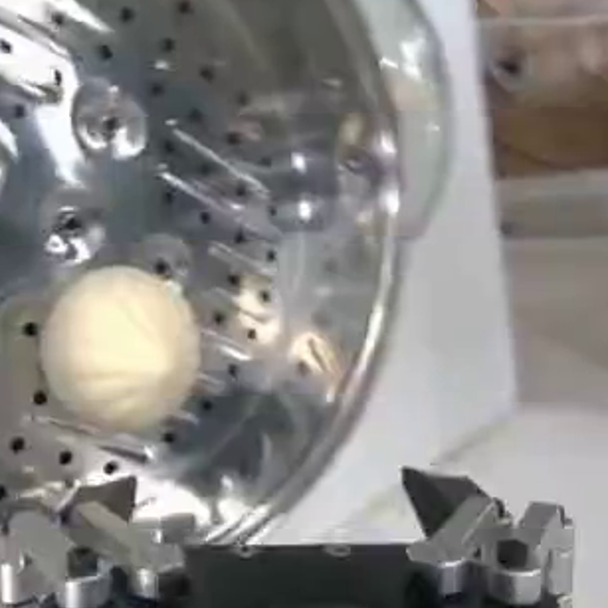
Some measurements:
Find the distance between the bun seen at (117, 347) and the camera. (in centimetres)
27.1 cm.
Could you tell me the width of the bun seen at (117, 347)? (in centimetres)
7.1 cm.
